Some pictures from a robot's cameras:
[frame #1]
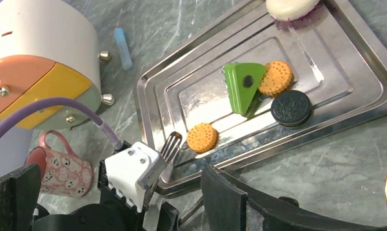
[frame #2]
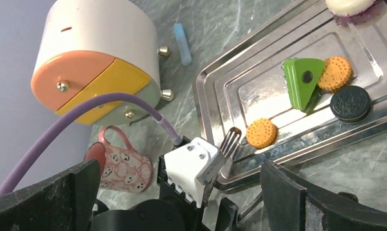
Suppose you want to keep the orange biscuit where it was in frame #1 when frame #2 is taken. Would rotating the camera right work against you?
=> No.
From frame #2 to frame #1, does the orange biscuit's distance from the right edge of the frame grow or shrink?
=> Grow.
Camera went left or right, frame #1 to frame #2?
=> Left.
